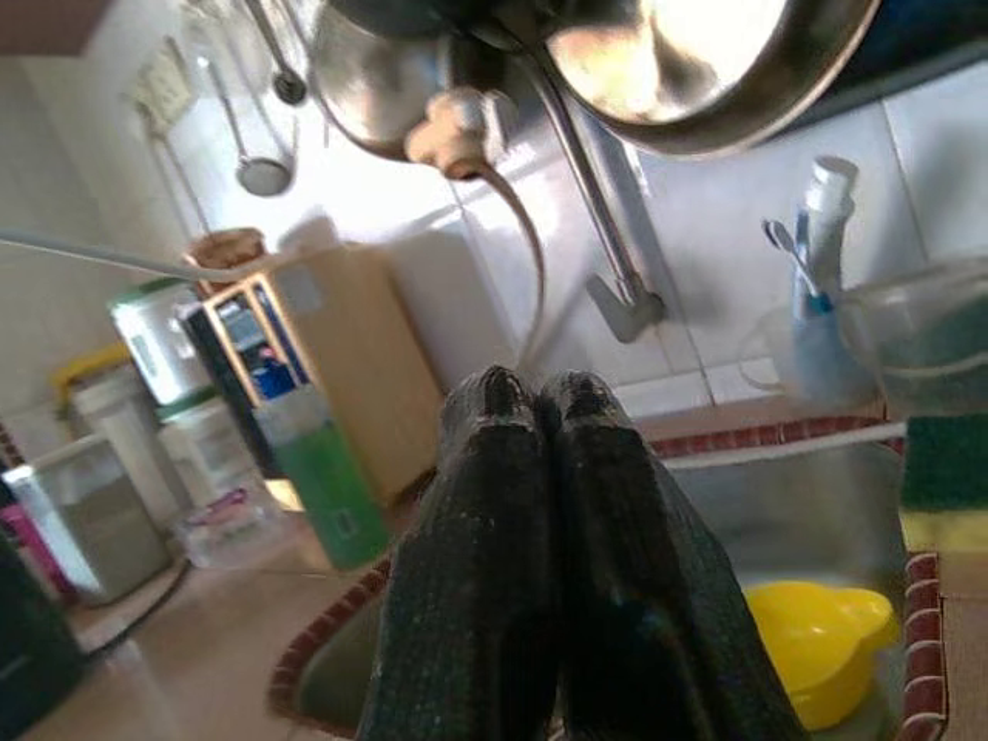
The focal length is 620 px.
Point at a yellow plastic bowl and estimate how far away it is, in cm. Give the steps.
Location: (822, 632)
Endpoints: (810, 583), (860, 703)
Apparent span = sqrt((860 - 810)^2 + (703 - 583)^2) = 130 px
Actual span: about 8.2 cm
Depth = focal length * actual span / apparent span = 620 * 8.2 / 130 = 39.1 cm
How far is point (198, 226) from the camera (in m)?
0.931
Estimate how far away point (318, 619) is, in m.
0.500
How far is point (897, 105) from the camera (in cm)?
42.9
